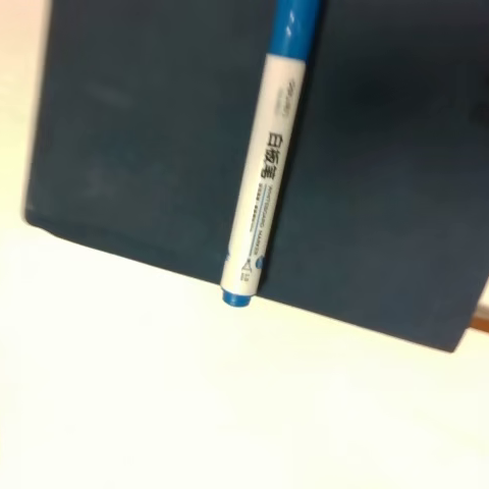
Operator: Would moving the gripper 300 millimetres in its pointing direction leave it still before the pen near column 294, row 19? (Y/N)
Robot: N
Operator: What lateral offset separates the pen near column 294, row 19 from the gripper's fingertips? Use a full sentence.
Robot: With respect to the gripper tips, the lateral displacement of the pen near column 294, row 19 is 2.5 centimetres right.
